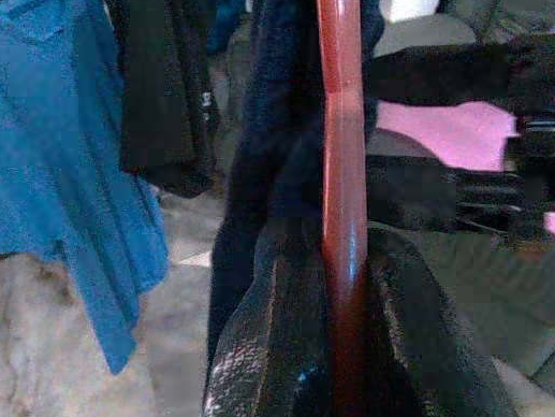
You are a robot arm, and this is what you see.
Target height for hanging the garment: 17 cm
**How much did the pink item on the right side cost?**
I can't tell its price from the photo.

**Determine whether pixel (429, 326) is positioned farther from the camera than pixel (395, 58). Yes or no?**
No.

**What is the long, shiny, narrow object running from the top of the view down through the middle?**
A reddish bar or rod.

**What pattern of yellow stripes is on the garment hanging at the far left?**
No yellow stripes; it's plain blue.

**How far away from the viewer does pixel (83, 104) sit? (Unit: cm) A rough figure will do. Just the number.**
67

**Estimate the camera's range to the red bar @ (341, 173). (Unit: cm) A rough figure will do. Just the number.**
8

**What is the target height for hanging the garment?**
The target height is 17 cm.

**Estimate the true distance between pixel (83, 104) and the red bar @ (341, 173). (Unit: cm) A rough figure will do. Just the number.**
67

